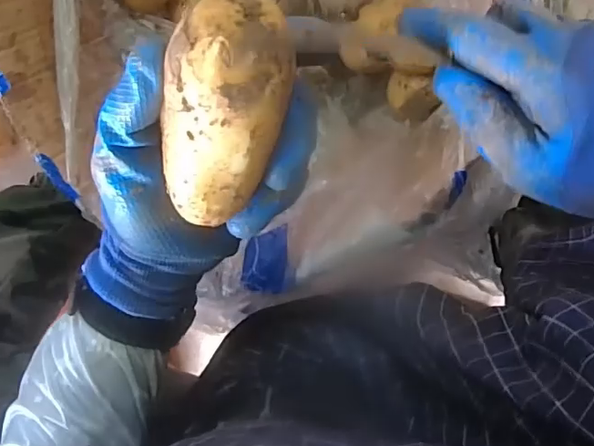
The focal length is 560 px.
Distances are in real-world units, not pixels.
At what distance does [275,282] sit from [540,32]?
0.826ft

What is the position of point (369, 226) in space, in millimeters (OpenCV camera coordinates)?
(49, 2, 380)

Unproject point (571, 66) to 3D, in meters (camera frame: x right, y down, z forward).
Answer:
(0.111, -0.062, 0.202)

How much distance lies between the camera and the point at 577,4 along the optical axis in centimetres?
52.2

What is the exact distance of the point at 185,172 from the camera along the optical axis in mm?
233

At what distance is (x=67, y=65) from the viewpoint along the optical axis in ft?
1.382

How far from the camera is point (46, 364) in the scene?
0.983 ft

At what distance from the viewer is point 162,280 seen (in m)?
0.287

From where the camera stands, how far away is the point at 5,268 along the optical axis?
40.2 cm

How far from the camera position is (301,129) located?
0.252 m

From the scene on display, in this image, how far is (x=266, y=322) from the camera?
1.617 feet

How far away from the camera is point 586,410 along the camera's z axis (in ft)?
0.657

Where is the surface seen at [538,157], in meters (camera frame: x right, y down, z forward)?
(0.104, -0.027, 0.225)
